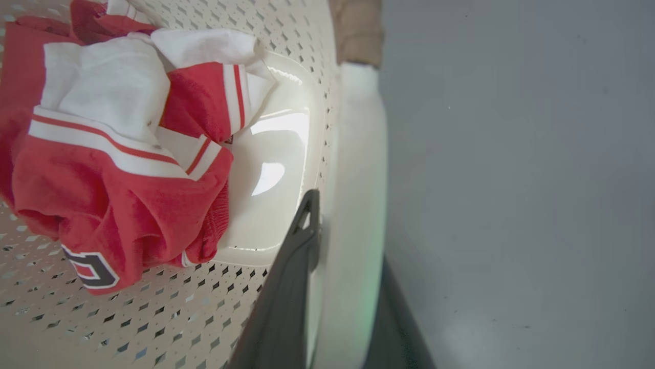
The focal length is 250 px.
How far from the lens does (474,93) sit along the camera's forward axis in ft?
0.753

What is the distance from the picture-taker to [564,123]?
0.730ft

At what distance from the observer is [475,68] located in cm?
22.9

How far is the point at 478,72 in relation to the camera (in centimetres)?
22.9

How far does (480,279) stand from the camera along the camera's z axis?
0.236 metres

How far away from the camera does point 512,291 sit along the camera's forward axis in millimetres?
238

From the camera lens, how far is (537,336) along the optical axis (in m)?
0.233
